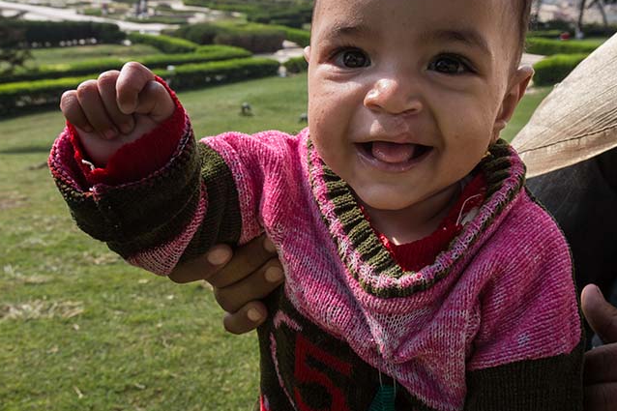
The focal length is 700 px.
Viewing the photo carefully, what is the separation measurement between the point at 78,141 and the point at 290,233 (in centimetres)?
45

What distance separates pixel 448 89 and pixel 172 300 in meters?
5.65

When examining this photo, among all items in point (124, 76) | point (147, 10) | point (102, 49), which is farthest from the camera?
point (147, 10)

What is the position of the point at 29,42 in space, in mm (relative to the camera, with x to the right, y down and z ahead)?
(-14187, -8306, 35457)

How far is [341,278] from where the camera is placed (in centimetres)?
135

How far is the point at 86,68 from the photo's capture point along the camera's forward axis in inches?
993

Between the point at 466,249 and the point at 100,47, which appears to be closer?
the point at 466,249

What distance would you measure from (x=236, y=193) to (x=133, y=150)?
29 cm

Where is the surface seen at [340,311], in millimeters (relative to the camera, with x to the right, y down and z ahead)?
(61, 199, 1308)

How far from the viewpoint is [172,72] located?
78.3ft

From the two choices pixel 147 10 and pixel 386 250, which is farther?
pixel 147 10

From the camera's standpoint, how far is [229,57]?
28250mm

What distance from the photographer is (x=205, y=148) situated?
1.41m

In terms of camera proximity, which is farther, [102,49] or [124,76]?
[102,49]

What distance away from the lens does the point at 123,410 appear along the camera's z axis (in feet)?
15.1

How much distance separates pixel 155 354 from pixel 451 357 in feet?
14.9

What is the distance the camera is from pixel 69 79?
76.9 feet

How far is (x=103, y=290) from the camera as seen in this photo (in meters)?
6.64

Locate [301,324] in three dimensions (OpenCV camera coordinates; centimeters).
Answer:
(-1, 24, 141)

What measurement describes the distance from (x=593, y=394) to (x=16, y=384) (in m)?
4.53

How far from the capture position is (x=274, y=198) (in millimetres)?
1421

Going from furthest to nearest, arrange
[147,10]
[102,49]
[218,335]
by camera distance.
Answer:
[147,10] > [102,49] > [218,335]

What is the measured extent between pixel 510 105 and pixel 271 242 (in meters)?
0.56
